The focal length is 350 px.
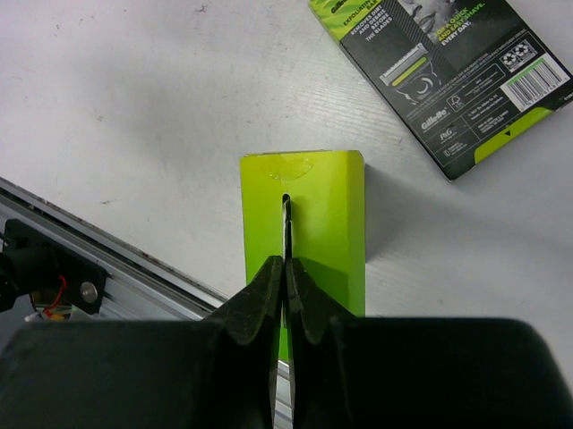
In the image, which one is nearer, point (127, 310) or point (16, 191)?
point (127, 310)

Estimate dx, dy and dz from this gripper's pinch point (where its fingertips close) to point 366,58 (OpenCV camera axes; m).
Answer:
(0.065, -0.136, 0.115)

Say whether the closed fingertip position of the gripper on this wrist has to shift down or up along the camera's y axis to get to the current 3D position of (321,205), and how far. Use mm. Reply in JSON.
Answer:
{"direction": "up", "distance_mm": 22}

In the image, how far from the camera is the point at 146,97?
0.41 meters

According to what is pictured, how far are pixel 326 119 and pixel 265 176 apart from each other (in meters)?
0.20

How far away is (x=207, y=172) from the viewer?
0.39 m

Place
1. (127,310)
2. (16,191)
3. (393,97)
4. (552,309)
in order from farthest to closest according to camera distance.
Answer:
1. (16,191)
2. (127,310)
3. (552,309)
4. (393,97)

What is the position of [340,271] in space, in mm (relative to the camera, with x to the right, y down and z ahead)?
(24, 25, 150)

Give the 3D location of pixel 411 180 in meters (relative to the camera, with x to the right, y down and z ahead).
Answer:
(0.113, -0.030, 0.314)

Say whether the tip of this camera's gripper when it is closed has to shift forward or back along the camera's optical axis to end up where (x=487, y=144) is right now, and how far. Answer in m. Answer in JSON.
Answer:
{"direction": "forward", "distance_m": 0.092}

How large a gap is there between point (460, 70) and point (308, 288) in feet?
0.72

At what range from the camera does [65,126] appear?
0.47 m

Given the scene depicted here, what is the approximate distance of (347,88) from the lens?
32.5 centimetres

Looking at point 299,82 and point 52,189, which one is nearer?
point 299,82

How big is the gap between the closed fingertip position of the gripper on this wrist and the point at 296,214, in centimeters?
2.0

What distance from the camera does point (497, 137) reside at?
0.783ft

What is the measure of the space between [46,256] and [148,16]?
34.0cm

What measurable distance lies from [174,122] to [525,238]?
14.36 inches

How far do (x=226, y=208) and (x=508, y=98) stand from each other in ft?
0.90

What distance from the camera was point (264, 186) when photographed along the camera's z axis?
0.16 meters

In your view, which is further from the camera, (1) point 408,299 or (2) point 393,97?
(1) point 408,299

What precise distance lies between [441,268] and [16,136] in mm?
583

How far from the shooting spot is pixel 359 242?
167 millimetres

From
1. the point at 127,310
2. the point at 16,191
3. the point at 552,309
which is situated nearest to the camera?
the point at 552,309

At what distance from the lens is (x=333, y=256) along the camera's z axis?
0.491 feet

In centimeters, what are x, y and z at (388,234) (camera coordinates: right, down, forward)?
(9.6, 2.0, 32.7)

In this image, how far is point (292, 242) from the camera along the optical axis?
0.15 meters
